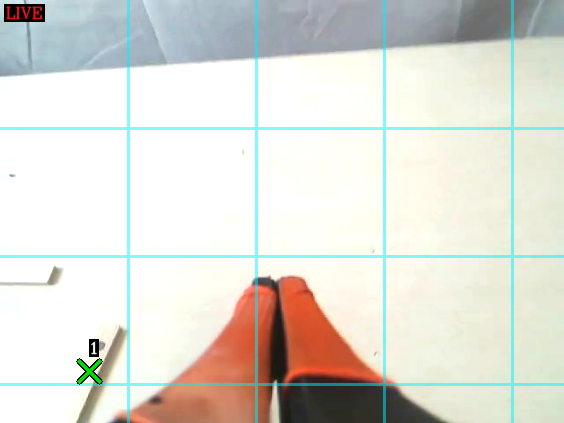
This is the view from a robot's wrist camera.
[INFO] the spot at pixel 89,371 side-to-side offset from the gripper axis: left: 0.15 m
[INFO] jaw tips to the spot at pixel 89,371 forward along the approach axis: 0.18 m
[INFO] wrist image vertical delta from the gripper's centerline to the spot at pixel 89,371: down: 0.18 m
